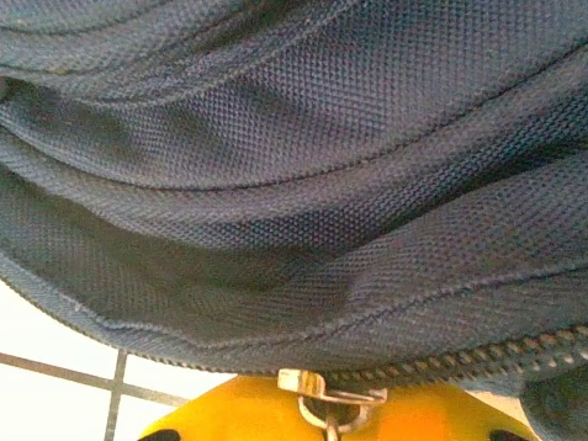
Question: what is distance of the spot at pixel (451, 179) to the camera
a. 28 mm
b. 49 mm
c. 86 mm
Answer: c

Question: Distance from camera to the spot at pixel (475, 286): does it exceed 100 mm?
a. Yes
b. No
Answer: b

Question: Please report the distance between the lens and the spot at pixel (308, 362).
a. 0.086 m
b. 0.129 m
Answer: a

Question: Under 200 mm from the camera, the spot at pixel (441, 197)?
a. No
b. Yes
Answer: b

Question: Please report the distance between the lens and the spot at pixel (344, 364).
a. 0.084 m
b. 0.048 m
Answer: a

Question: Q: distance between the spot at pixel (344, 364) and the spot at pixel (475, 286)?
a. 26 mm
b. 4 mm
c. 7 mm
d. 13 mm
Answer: a

